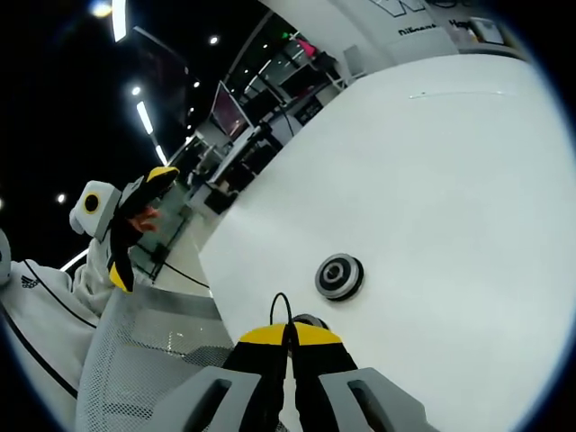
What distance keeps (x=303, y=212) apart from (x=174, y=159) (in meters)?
5.450

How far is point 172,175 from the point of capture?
17.4cm

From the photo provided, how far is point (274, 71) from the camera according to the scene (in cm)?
292.9

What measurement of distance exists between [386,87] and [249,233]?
60.4cm

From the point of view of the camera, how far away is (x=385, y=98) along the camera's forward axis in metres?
0.370

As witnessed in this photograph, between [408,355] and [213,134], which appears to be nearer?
[408,355]

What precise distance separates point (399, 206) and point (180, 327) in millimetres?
345

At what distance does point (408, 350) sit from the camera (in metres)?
0.092

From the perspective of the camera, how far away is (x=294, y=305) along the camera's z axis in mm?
188

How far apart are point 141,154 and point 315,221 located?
15.644ft

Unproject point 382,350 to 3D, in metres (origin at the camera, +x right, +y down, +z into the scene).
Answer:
(0.067, 0.088, 0.105)

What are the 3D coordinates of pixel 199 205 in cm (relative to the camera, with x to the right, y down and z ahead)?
(-186.4, -46.7, 357.0)

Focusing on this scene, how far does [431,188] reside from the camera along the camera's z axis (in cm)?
15.5

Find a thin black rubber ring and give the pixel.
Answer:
(277,307)

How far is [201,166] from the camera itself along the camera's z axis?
3398 mm

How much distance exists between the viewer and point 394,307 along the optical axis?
4.74 inches

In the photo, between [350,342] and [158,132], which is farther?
[158,132]

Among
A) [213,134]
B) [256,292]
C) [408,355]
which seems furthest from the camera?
[213,134]
